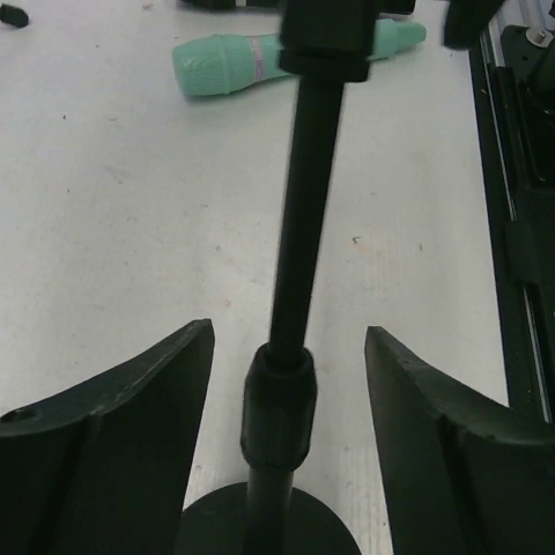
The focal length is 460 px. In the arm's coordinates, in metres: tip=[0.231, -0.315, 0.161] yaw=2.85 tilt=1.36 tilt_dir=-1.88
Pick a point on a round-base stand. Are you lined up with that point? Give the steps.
Round-base stand: pixel (213, 525)
Spot straight below the gripper: (286, 334)
Error right in the picture: about -0.032 m
Error up in the picture: about -0.060 m
Picture right, in the arm's axes = (cos(yaw), sin(yaw)) = (cos(2.85), sin(2.85)) = (-0.958, 0.287)
Picture up, in the arm's axes = (-sin(yaw), cos(yaw)) = (-0.287, -0.958)
Move = error right * picture right + error up * picture up = -0.032 * (-0.958, 0.287) + (-0.060) * (-0.287, -0.958) = (0.048, 0.048) m
Target = tip + move = (0.231, -0.315) + (0.048, 0.048) = (0.279, -0.267) m
Length of the move = sqrt(0.048^2 + 0.048^2) = 0.068 m
Lined up (within 0.02 m)? 0.068 >= 0.02, so no
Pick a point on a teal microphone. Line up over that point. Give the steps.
Teal microphone: pixel (217, 64)
Spot straight below the gripper: (286, 334)
Error right in the picture: about -0.059 m
Error up in the picture: about 0.265 m
Picture right, in the arm's axes = (cos(yaw), sin(yaw)) = (cos(2.85), sin(2.85)) = (-0.958, 0.287)
Picture up, in the arm's axes = (-sin(yaw), cos(yaw)) = (-0.287, -0.958)
Move = error right * picture right + error up * picture up = -0.059 * (-0.958, 0.287) + 0.265 * (-0.287, -0.958) = (-0.020, -0.271) m
Target = tip + move = (0.231, -0.315) + (-0.020, -0.271) = (0.211, -0.586) m
Length of the move = sqrt((-0.020)^2 + (-0.271)^2) = 0.272 m
Already lined up (within 0.02 m)? 0.272 >= 0.02, so no
